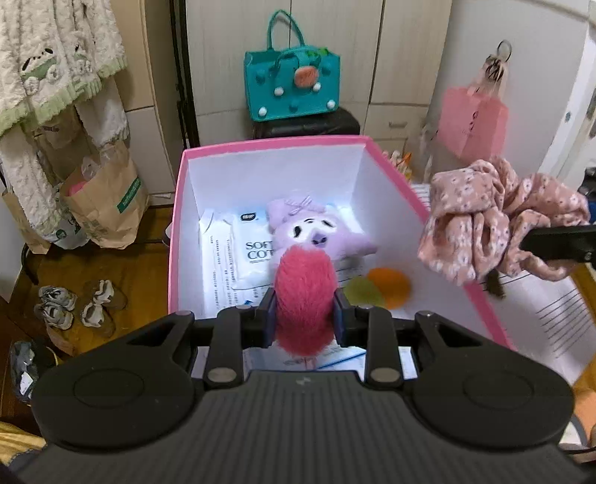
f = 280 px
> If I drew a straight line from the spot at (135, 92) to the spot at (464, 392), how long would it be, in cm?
It's about 120.5 cm.
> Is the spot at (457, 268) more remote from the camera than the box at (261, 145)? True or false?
False
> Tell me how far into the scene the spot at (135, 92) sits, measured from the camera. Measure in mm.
Roughly 855 mm.
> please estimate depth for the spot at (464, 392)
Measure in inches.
Close to 1.8 in.
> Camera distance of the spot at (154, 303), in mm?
It's 951 mm away.
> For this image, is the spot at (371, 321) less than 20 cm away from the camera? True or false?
True
